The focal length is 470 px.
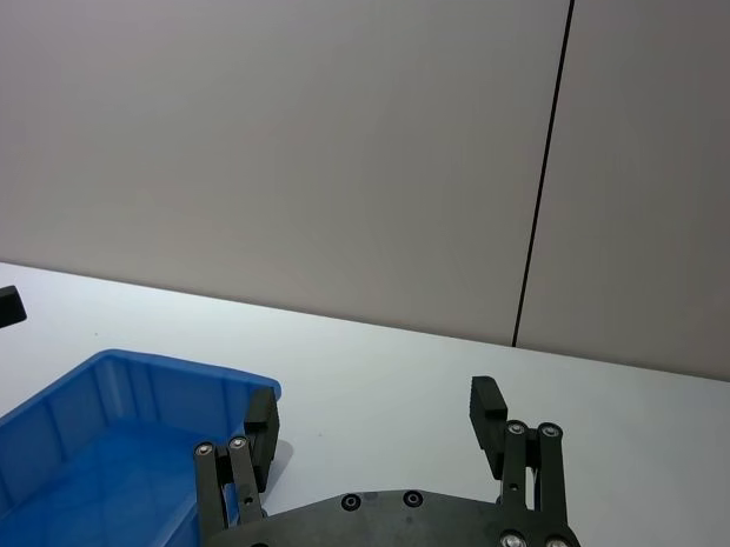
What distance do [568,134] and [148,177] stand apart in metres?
0.528

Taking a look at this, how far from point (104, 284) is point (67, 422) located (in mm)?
363

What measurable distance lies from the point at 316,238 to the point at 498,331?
257 millimetres

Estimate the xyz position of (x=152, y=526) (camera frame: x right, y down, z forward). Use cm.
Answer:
(-15.2, 18.2, 32.7)

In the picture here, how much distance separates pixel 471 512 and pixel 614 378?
48.5 centimetres

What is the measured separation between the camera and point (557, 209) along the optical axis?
1.630ft

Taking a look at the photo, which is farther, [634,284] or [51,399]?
[634,284]

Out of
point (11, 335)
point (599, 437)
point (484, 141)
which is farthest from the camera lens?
point (11, 335)

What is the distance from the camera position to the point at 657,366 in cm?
52.4

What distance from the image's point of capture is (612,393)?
48.3 centimetres

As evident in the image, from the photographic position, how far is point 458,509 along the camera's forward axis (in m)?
0.100

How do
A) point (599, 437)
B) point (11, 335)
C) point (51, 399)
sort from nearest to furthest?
1. point (51, 399)
2. point (599, 437)
3. point (11, 335)

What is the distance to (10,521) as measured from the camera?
32.4 cm

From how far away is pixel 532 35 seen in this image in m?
0.447

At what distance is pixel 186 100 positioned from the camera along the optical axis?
0.583 m

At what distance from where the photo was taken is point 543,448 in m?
0.137

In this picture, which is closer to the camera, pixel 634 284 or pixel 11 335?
pixel 634 284

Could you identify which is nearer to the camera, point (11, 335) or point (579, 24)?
point (579, 24)

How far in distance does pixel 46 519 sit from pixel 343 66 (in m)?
0.492

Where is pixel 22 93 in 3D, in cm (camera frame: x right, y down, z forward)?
(-47.8, -25.2, 63.9)

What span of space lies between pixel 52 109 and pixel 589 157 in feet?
2.261

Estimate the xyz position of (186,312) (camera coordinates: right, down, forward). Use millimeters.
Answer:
(-241, 53, 621)

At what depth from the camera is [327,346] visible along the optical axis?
21.94 inches
